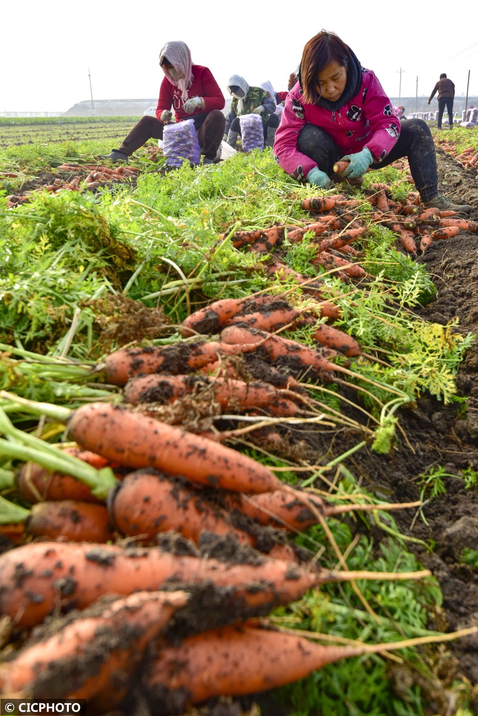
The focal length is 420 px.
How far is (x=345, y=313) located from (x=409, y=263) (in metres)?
1.59

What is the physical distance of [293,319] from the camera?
8.02 ft

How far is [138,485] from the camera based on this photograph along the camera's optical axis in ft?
4.40

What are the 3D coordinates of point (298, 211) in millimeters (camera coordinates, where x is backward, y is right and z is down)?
(-4309, 620, -1515)

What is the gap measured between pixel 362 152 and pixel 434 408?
12.8ft

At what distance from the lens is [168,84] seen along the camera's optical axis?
852 cm

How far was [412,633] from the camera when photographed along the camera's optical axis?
1.36 metres

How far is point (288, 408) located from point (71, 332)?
1063mm

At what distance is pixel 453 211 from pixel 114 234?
489 centimetres

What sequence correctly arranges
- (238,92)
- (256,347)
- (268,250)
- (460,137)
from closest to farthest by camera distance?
(256,347)
(268,250)
(238,92)
(460,137)

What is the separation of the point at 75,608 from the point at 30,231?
2167mm

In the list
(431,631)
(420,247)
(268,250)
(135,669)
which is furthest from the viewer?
(420,247)

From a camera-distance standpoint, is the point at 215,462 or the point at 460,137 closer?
the point at 215,462

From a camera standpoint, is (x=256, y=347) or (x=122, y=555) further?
(x=256, y=347)

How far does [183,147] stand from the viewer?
25.7 ft

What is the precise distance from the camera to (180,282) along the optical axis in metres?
2.49

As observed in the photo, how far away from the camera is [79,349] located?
6.50 ft

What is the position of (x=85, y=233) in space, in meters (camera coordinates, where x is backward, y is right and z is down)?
(-2.51, -0.93, -0.75)

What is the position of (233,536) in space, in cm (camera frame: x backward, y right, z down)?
(-128, -2, 55)

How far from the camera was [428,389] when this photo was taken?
2.79 metres

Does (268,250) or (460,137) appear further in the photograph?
(460,137)

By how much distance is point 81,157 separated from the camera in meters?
11.2

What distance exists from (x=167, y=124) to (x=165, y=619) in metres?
9.05
